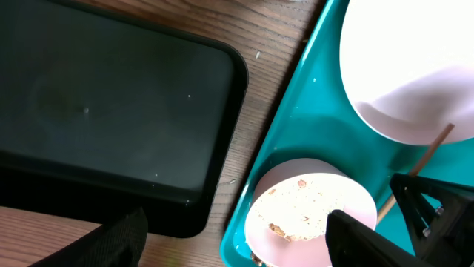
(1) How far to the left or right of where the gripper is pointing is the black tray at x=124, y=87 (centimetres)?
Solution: left by 9.9
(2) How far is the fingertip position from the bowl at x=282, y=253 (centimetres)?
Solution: 18.6
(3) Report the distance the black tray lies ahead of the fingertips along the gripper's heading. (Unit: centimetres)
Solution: 13.6
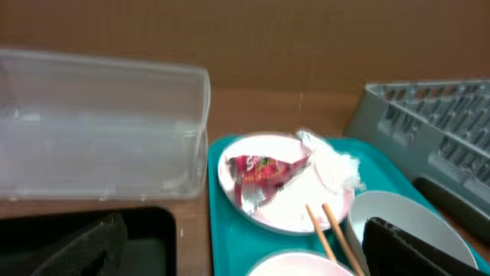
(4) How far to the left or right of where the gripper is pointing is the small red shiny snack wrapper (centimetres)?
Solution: right by 1.8
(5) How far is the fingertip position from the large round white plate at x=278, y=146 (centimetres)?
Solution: 31.4
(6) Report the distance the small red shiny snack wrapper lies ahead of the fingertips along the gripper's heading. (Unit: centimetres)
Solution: 16.4
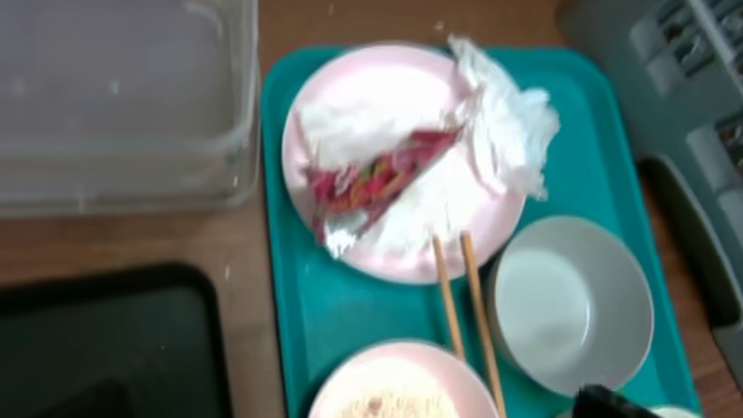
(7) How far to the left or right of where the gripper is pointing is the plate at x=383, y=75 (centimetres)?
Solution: right by 2.2
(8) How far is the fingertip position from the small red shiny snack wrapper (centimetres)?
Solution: 19.3
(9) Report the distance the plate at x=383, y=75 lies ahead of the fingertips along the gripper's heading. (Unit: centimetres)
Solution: 30.3
